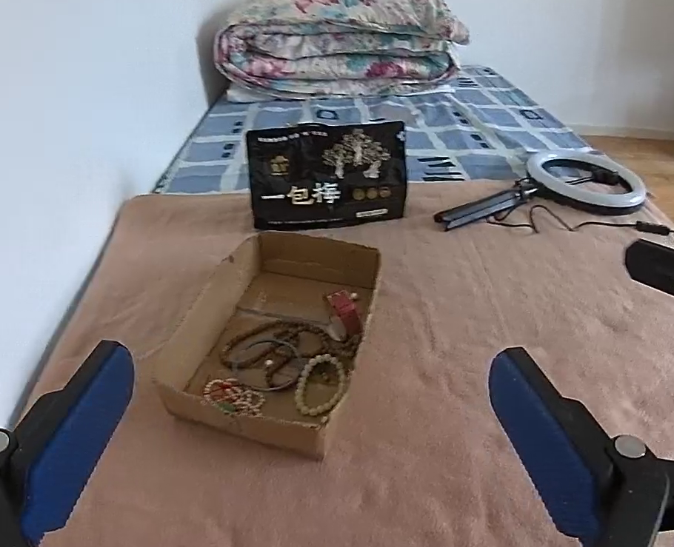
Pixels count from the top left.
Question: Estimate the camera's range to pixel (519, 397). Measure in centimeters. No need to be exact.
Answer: Roughly 11 cm.

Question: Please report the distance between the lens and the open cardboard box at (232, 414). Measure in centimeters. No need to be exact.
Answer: Roughly 36 cm.

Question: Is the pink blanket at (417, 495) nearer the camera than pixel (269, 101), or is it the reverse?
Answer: The pink blanket at (417, 495).

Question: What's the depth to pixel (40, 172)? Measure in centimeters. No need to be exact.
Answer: Roughly 47 cm.

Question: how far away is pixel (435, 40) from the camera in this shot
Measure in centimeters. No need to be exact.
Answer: Roughly 116 cm.

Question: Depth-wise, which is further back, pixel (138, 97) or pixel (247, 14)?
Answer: Pixel (247, 14).

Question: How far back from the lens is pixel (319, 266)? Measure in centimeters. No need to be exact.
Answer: Roughly 57 cm.

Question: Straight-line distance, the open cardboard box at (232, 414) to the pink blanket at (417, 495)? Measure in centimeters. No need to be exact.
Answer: Roughly 17 cm.

